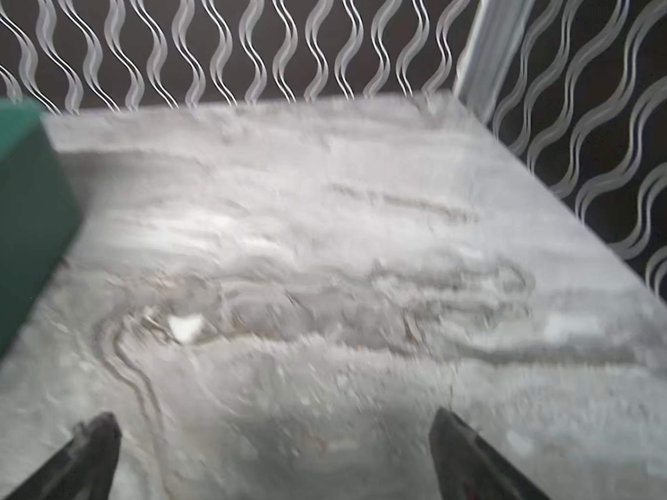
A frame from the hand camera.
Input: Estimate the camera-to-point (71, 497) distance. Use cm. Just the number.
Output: 6.4
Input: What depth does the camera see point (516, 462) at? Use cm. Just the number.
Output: 15.9
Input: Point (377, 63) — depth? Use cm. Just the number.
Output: 44.3
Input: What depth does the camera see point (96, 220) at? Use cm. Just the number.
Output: 23.9
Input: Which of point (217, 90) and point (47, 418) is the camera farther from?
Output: point (217, 90)
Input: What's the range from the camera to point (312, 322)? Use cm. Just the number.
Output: 19.5
